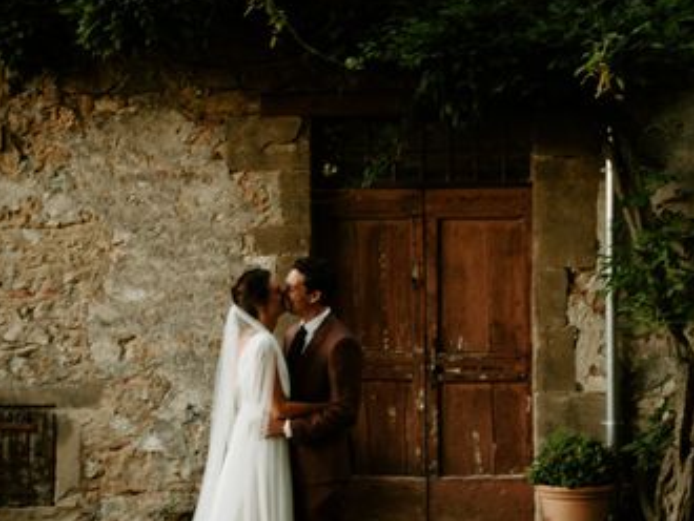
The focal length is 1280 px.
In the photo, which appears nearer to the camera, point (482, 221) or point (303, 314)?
point (303, 314)

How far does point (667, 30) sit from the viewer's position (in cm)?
698

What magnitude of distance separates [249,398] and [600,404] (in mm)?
3439

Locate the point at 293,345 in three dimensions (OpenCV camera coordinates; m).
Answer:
(-0.23, 0.36, 5.37)

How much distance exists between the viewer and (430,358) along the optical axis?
8.17m

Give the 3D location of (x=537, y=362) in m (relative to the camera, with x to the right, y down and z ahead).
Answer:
(1.19, 0.64, 7.96)

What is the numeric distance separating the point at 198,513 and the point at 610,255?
347 cm

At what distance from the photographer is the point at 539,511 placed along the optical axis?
25.5 feet

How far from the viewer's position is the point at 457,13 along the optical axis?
24.2 ft

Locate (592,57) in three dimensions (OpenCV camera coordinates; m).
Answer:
(1.36, -1.13, 7.09)

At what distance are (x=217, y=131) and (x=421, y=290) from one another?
5.52 feet

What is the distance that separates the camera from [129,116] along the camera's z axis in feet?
27.5

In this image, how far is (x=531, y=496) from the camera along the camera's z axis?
8116 mm

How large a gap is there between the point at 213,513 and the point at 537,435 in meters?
3.34

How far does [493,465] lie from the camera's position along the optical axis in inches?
322

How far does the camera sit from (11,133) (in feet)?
27.7

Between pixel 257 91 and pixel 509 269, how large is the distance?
200 cm

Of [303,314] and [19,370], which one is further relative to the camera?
[19,370]

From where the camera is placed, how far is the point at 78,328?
834cm

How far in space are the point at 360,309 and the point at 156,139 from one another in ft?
5.70

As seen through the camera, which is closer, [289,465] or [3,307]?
[289,465]
